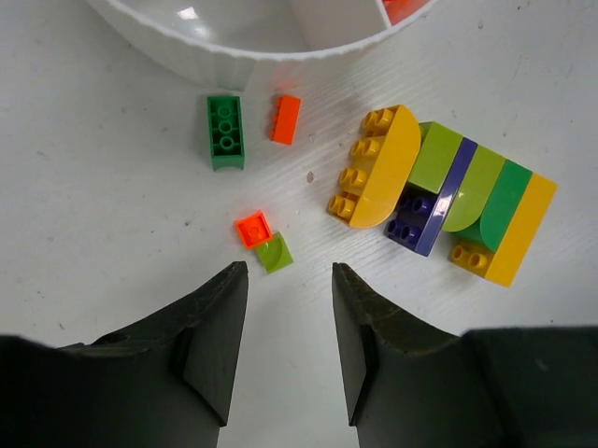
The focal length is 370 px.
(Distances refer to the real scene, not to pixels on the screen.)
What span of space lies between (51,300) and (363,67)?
0.666 ft

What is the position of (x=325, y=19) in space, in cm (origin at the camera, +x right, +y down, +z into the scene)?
(0.9, -7.9, 13.6)

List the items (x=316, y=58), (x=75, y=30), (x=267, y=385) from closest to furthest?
1. (x=316, y=58)
2. (x=75, y=30)
3. (x=267, y=385)

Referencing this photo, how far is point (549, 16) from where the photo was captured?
21.0 cm

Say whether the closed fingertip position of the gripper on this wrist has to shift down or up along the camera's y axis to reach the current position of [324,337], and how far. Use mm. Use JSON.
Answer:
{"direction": "down", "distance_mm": 50}

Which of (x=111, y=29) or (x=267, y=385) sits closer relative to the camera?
(x=111, y=29)

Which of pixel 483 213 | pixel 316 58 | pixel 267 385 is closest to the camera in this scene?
pixel 316 58

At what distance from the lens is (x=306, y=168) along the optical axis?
19.9 cm

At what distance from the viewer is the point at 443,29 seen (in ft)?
0.65

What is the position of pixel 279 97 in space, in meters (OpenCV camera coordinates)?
(-0.011, -0.068, 0.188)

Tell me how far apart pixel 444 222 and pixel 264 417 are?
158 mm

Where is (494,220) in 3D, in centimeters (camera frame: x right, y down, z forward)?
(10.4, -0.5, 19.5)

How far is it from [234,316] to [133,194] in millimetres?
99

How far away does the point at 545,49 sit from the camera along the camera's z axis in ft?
0.70

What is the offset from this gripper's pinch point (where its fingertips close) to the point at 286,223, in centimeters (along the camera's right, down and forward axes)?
(-0.3, -1.9, 5.4)

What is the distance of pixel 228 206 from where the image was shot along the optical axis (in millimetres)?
195

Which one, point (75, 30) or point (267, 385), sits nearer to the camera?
point (75, 30)

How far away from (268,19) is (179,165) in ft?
0.28

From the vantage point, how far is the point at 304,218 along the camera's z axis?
0.20 m

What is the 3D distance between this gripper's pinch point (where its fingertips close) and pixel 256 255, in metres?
0.06

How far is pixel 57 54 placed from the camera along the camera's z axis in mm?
165

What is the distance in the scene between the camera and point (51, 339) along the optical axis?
190 mm

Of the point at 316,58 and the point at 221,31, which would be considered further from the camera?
the point at 221,31

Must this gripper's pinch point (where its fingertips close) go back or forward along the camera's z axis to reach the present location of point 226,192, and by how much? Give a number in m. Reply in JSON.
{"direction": "forward", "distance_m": 0.044}

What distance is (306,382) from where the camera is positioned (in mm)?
226

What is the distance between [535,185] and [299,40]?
14.7 cm

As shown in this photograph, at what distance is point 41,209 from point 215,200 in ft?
0.27
